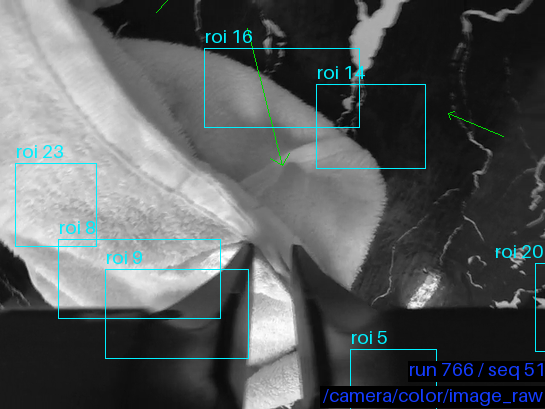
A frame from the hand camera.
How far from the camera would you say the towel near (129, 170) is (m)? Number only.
0.150
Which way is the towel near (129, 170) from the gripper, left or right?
left
